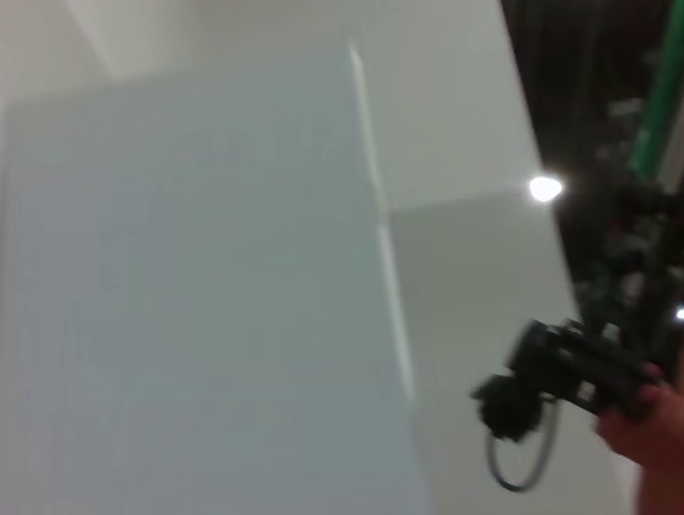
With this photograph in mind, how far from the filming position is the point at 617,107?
6074 millimetres

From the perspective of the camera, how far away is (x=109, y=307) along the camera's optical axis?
0.875 m

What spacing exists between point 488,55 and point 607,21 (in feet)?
12.099

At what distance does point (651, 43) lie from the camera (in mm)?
5745

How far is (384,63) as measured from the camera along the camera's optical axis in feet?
7.806

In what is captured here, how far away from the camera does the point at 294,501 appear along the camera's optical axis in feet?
2.485

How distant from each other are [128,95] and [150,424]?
37.4cm

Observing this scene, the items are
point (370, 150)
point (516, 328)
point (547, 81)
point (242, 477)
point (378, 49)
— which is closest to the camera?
point (242, 477)

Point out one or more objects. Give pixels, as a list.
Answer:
- glasses [519,454]

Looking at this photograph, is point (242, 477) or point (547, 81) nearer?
point (242, 477)

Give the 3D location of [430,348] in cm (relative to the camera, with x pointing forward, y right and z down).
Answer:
(200.2, 18.3, 19.0)

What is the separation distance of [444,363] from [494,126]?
1.935ft

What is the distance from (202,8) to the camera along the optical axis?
2.584 meters

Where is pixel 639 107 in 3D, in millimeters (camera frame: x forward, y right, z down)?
(6027, 1807, -911)

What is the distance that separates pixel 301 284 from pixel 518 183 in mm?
1375

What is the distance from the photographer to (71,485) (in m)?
0.795

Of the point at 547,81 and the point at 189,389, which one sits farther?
the point at 547,81

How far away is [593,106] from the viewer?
6123mm
